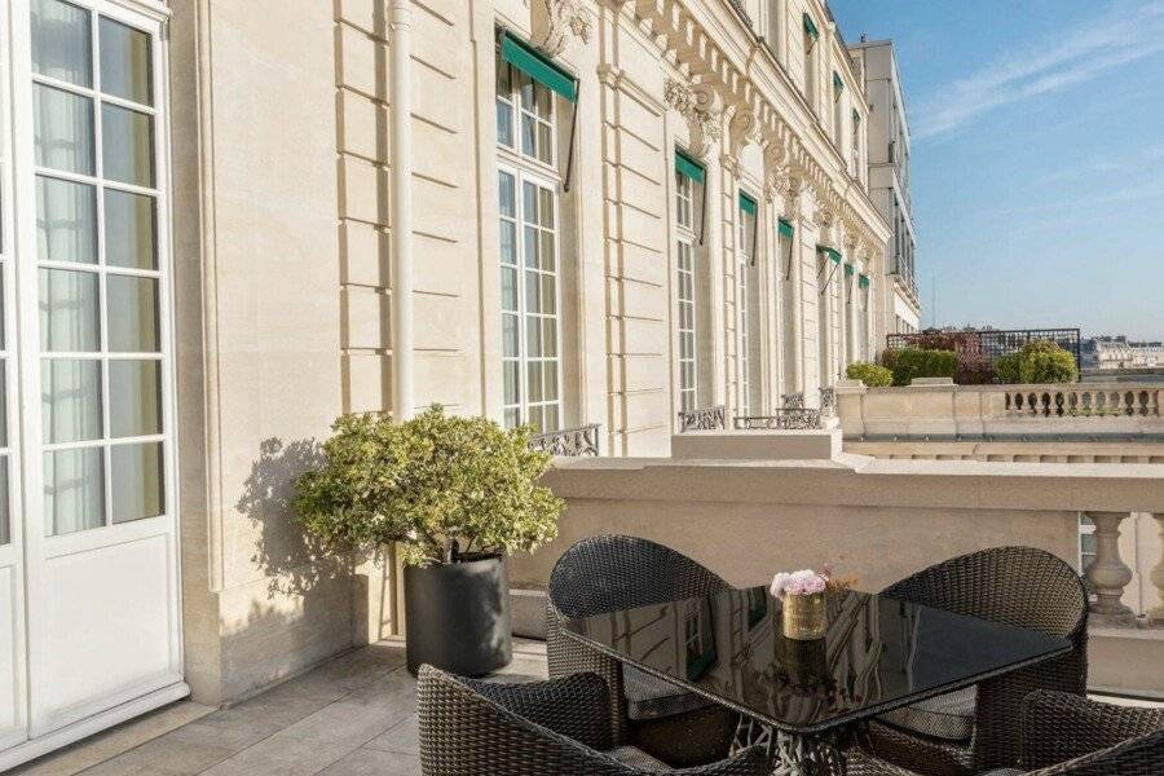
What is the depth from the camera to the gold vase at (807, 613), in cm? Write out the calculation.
Opposite edges: (804, 594), (804, 641)
Physical size across the line of sight ~ 14.3 cm
Size in pixels = 641 - 594 = 47 px
Focal length ~ 930 px
Depth = focal length * physical size / size in pixels = 930 * 14.3 / 47 = 283.0 cm
